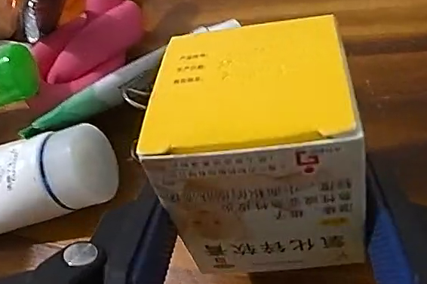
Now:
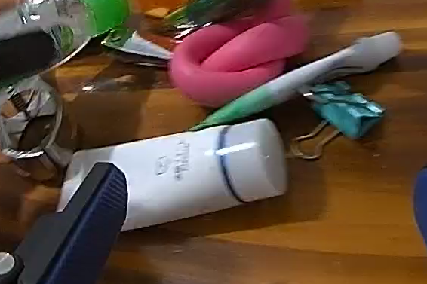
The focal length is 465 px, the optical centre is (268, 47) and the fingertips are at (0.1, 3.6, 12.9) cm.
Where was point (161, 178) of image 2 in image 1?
out of view
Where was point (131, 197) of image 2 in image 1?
out of view
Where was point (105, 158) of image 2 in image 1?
out of view
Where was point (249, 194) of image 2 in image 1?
[72, 202]
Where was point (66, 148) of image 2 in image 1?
out of view
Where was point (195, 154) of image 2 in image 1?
[20, 163]
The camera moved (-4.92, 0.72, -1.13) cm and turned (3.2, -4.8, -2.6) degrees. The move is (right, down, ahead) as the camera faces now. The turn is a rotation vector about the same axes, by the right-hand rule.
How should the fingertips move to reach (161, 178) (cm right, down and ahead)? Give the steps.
Same point in image 1: out of view, so can't triangulate
Depth by eye ~ 15.7 cm
Right of the camera ~ -3.8 cm
Down from the camera ~ 4.6 cm
From the fingertips = (right, down, depth) - fingertips = (-3.8, 4.6, 15.7) - (0.1, 3.6, 12.9) = (-3.9, 1.0, 2.8) cm
If I closed now, would that point be between the fingertips? no
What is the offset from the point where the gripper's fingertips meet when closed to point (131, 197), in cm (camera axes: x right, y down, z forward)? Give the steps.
Same point in image 1: out of view, so can't triangulate
Depth by eye ~ 15.9 cm
Right of the camera ~ -5.0 cm
Down from the camera ~ 5.5 cm
From the fingertips = (right, down, depth) - fingertips = (-5.0, 5.5, 15.9) - (0.1, 3.6, 12.9) = (-5.1, 1.9, 3.0) cm
If I closed now, would that point be between the fingertips? no
